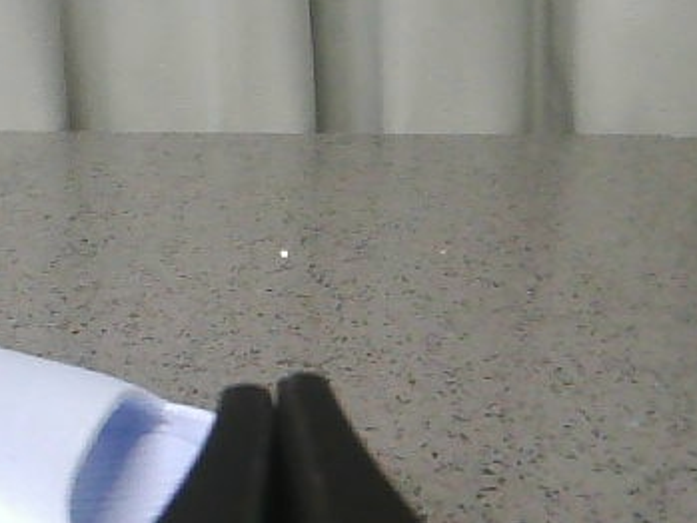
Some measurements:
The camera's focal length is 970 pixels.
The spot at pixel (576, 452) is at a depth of 12 inches.
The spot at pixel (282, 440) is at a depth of 4 inches.
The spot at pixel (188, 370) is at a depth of 14 inches.
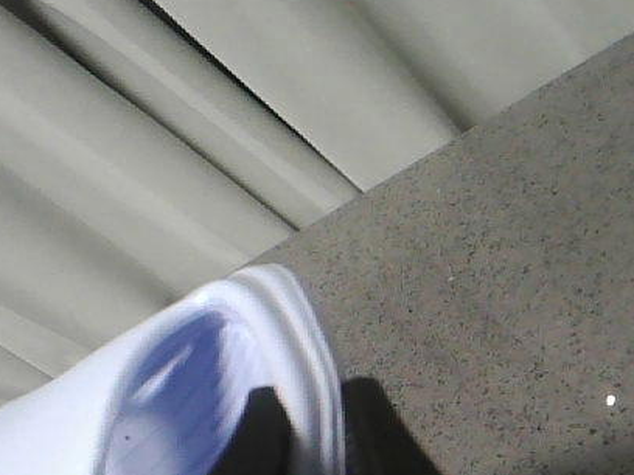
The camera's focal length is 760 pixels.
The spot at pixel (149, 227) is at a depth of 28 inches.
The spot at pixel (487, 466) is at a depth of 15 inches.
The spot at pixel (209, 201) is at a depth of 26 inches.
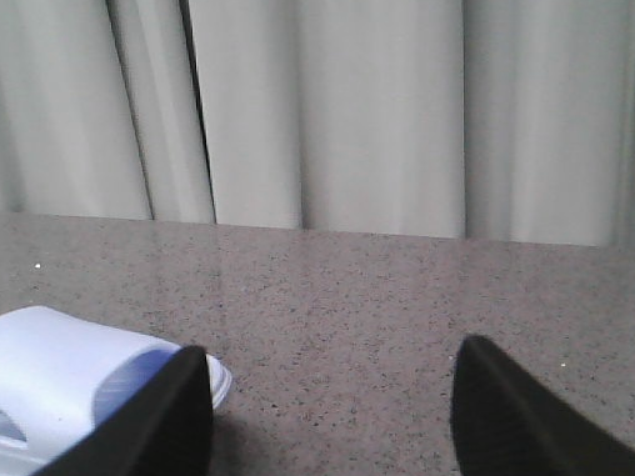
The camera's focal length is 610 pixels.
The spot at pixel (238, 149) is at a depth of 25 inches.
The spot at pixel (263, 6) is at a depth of 22 inches.
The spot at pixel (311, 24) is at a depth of 23 inches.
